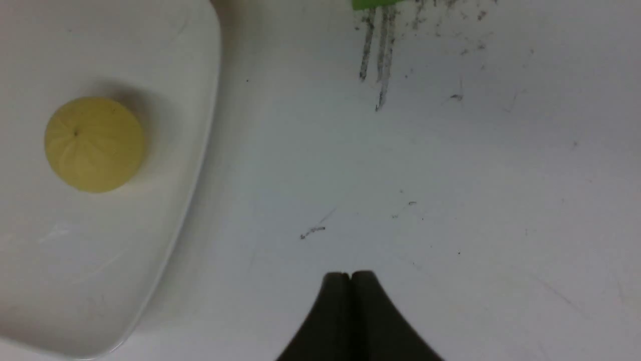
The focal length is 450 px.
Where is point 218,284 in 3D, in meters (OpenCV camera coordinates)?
(-0.063, 0.062, 0.287)

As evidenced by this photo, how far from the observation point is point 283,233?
11.29 inches

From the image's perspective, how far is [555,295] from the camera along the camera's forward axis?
26.7cm

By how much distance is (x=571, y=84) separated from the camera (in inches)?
10.99

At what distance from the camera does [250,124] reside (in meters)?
0.296

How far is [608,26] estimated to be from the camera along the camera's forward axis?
28.1cm

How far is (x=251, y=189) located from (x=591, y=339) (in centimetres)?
22.0

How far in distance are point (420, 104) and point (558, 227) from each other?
0.110 metres

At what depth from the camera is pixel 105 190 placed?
0.256 metres

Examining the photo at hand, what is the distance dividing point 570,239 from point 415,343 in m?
0.230

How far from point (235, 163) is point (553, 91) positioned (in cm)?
20.4

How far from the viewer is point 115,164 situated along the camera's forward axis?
249mm

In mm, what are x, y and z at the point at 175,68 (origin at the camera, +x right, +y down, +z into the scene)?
(-92, -75, 292)

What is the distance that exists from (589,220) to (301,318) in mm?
182

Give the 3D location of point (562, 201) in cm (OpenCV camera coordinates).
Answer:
(14.5, 1.0, 27.2)

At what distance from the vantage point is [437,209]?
279 mm

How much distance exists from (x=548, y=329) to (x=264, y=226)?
0.179 metres

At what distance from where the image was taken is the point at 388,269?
0.278 metres
